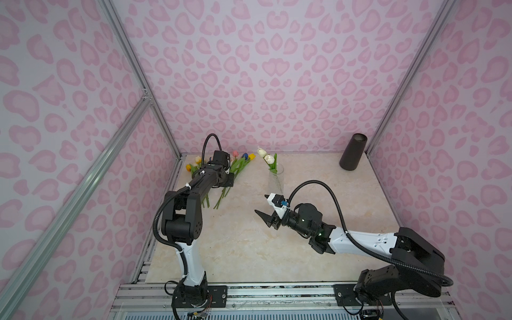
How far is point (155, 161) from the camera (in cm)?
102.4
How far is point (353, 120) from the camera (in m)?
1.100
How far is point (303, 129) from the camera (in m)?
1.133
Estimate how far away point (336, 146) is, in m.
1.235
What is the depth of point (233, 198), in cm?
102.9
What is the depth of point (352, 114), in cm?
106.6
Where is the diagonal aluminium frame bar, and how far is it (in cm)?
(119, 134), 74.6 cm
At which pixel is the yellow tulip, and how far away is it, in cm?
(250, 157), 117.7 cm
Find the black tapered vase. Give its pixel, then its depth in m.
(352, 155), 1.079 m
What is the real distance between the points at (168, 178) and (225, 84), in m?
0.629
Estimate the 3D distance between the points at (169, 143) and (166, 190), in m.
0.268
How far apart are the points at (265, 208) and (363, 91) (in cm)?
74.5
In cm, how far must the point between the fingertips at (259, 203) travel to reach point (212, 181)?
19.2
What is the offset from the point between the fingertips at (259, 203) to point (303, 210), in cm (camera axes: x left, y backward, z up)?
-13.4, 14.2, 0.1
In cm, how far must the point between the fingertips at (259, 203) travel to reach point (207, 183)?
21.0
